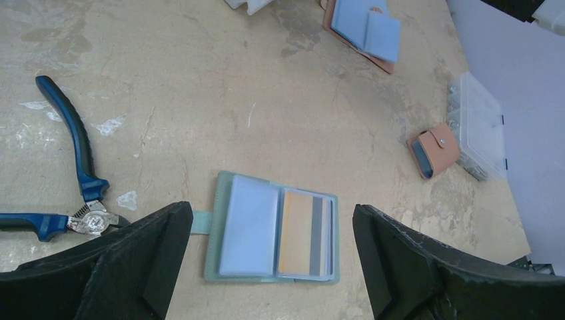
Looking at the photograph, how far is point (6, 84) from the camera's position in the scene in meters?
0.229

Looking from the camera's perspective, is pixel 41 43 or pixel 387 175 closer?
pixel 41 43

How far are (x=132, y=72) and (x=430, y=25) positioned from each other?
672mm

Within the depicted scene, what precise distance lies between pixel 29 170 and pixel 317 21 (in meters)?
0.414

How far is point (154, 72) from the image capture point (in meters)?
0.295

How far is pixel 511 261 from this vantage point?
1.871 feet

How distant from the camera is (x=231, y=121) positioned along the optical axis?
1.074 feet

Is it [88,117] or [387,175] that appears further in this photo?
[387,175]

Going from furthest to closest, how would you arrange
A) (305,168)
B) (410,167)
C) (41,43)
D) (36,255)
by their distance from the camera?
1. (410,167)
2. (305,168)
3. (41,43)
4. (36,255)

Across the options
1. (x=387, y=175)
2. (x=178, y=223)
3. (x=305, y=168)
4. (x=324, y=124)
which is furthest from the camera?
(x=387, y=175)

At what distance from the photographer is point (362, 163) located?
0.421 metres

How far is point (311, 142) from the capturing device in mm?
380

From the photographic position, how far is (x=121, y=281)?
0.084 meters

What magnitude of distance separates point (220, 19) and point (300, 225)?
270 millimetres

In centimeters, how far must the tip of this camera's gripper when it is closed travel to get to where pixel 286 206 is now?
17.0

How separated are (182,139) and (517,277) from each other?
28.4 centimetres

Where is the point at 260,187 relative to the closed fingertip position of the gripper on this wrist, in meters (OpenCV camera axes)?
(-0.020, 0.003, 0.156)

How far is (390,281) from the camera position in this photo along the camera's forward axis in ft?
0.318

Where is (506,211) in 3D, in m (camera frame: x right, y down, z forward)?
(0.479, 0.108, 0.617)

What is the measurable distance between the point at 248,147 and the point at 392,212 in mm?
241

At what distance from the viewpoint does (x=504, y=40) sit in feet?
2.306

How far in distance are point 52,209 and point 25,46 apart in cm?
14.3

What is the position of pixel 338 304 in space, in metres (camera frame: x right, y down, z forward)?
(0.062, 0.167, 0.334)

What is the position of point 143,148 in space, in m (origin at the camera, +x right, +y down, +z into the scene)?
(-0.134, -0.012, 0.270)

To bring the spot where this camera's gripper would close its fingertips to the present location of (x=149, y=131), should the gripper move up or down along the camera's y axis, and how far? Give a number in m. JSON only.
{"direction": "up", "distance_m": 0.054}

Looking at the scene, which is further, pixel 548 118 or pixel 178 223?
pixel 548 118

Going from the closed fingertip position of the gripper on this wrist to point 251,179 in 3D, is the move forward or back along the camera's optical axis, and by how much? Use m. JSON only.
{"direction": "forward", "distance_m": 0.152}
